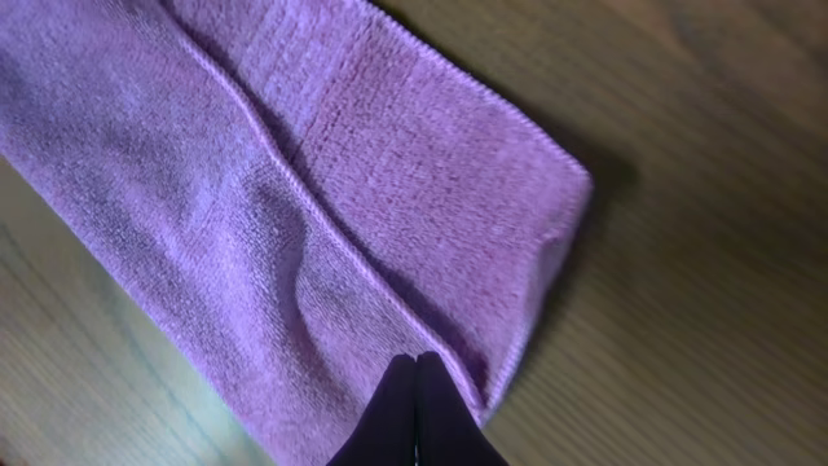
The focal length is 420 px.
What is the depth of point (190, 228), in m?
0.172
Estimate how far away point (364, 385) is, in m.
0.166
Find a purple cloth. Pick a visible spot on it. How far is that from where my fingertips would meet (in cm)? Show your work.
Where the fingertips would meet: at (409, 385), depth ~ 9.5 cm
Purple cloth: at (324, 205), depth ~ 17.1 cm
Ahead = object depth - fingertip depth = 17.1 - 9.5 = 7.6 cm
Right of the fingertips ~ -3.5 cm
Down from the fingertips ~ -4.5 cm
Total distance = sqrt(ahead**2 + right**2 + down**2) = sqrt(7.6**2 + (-3.5)**2 + (-4.5)**2) = 9.5 cm
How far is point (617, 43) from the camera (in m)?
0.140
